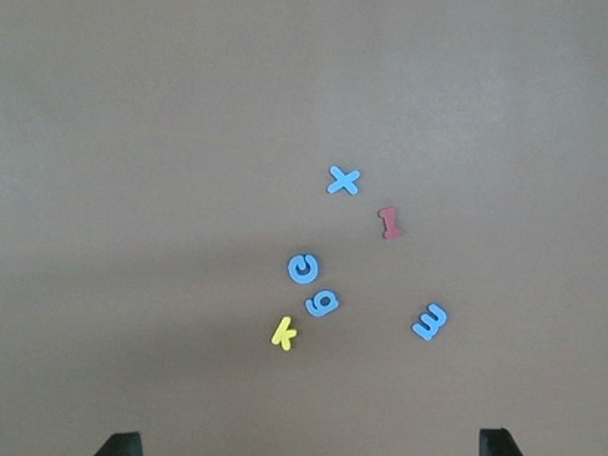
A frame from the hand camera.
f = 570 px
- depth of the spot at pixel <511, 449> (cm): 13
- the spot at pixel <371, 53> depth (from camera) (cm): 59
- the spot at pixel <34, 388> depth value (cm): 67
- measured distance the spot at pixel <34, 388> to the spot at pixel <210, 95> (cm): 39
